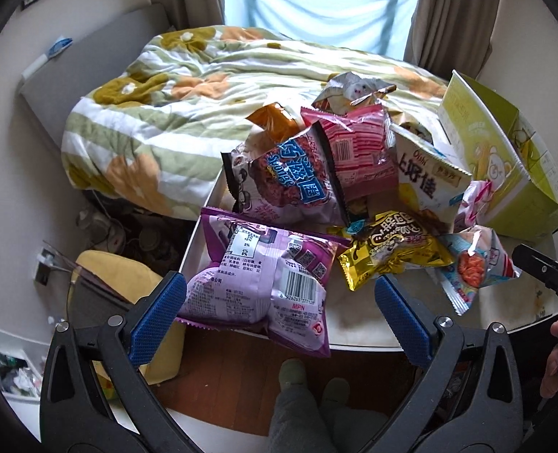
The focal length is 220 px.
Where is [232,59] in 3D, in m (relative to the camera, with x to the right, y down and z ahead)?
(-0.219, -0.758, 0.795)

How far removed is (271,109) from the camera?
26.8cm

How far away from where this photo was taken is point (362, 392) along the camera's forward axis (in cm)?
72.0

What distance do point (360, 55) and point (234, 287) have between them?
3.957ft

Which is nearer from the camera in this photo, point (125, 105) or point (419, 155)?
point (419, 155)

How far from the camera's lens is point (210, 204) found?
225mm

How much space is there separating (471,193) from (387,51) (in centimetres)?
153.3

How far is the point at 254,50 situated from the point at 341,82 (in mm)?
782

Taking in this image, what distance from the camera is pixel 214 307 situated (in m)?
0.141

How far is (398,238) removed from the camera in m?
0.182

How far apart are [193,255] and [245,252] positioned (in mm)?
88

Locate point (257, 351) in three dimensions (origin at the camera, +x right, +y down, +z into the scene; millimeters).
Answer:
(-90, 532, 833)

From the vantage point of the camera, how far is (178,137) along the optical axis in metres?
0.600

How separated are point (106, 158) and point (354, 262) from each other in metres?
0.775

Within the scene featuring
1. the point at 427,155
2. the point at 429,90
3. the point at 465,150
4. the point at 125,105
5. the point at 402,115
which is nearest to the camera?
the point at 427,155

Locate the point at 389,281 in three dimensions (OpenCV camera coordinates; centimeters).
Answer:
(5.6, 2.9, 10.2)

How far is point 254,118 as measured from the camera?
0.294 meters

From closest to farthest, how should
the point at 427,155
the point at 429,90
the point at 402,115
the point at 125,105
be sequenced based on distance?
the point at 427,155
the point at 402,115
the point at 125,105
the point at 429,90

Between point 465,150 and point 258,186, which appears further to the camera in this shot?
point 465,150

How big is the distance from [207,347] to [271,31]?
169.8 centimetres

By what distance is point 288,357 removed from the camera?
82.1cm

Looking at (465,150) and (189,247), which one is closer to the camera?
(189,247)

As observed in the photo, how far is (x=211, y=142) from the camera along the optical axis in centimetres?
59.0
